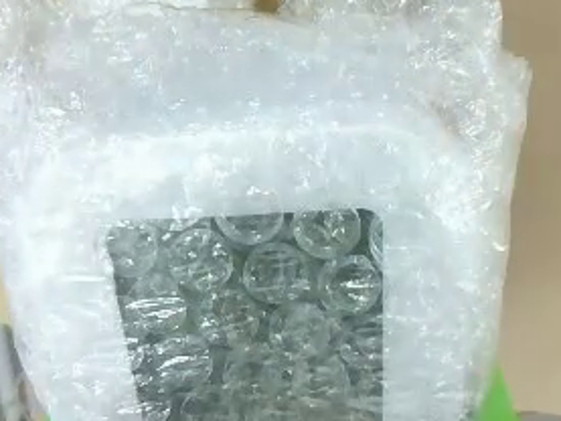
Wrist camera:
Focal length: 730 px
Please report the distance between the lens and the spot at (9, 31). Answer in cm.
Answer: 10.3 centimetres
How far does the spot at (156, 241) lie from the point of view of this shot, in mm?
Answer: 101 millimetres
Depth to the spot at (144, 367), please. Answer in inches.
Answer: 4.3 inches
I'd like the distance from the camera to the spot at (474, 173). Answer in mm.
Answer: 99 millimetres
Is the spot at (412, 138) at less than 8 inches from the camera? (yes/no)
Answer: yes
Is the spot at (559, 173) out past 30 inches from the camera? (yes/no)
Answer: no
